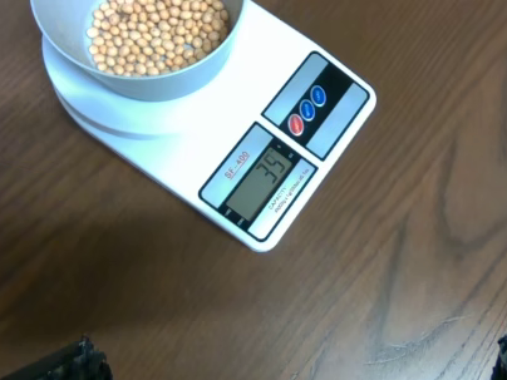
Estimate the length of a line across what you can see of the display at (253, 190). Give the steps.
Physical span ≈ 5.1 cm
Endpoints: (237, 212), (282, 154)
Apparent span = √((282 - 237)² + (212 - 154)²) = 73 px
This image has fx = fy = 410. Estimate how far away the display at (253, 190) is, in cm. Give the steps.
Distance from the camera = focal length × physical span / apparent span = 410 × 5.1 / 73 = 28.6 cm
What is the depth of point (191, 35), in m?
0.26
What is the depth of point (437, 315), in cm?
29.2
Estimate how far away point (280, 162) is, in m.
0.28
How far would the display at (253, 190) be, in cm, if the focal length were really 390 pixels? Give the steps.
Distance from the camera = focal length × physical span / apparent span = 390 × 5.1 / 73 = 27.2 cm
